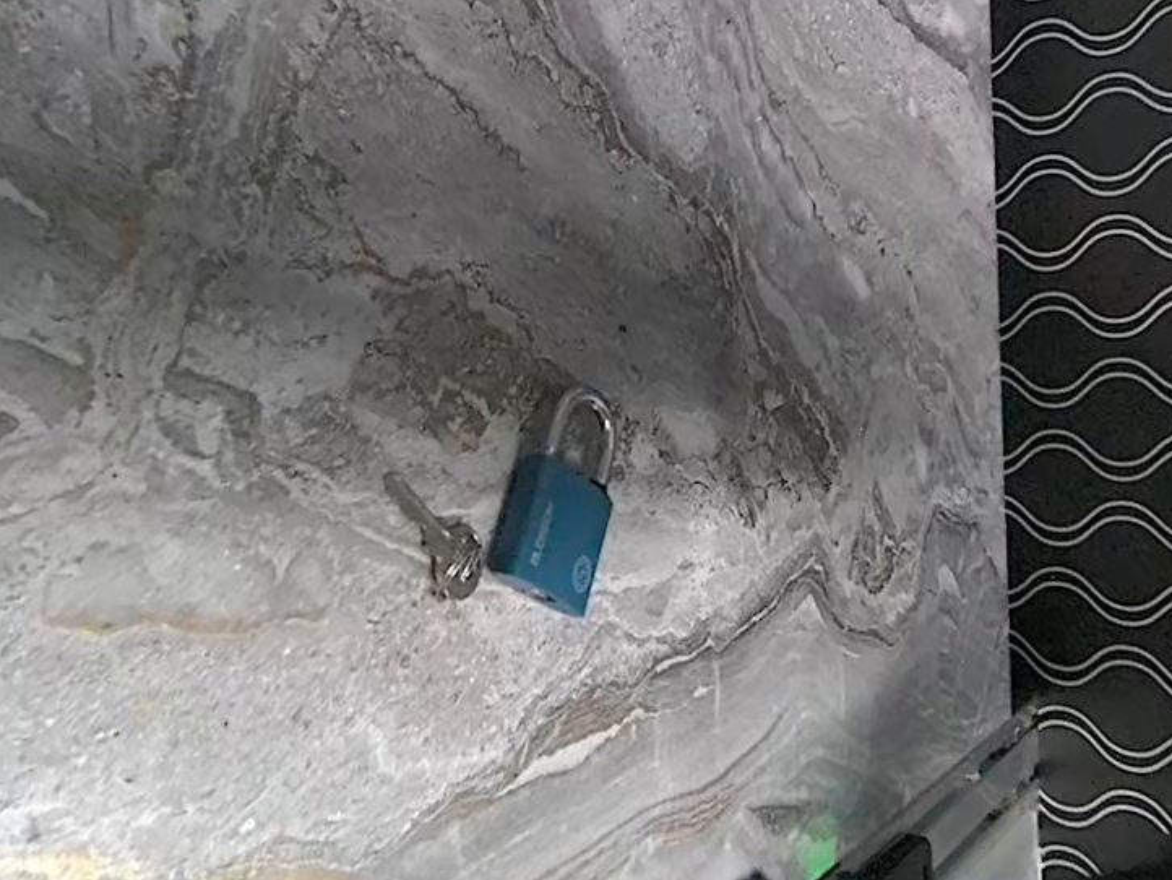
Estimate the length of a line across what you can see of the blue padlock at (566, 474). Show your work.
True span ≈ 6.6 cm
Edges: (532, 595), (591, 390)
Apparent span = √((591 - 532)² + (595 - 390)²) = 213 px
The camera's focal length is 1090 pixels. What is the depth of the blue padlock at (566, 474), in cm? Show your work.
Distance from the camera = focal length × true span / apparent span = 1090 × 6.6 / 213 = 33.8 cm
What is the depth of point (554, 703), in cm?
33.3
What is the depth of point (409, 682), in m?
0.287
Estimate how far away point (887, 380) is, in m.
0.530
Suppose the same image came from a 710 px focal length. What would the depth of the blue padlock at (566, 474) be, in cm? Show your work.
Distance from the camera = focal length × true span / apparent span = 710 × 6.6 / 213 = 22.0 cm
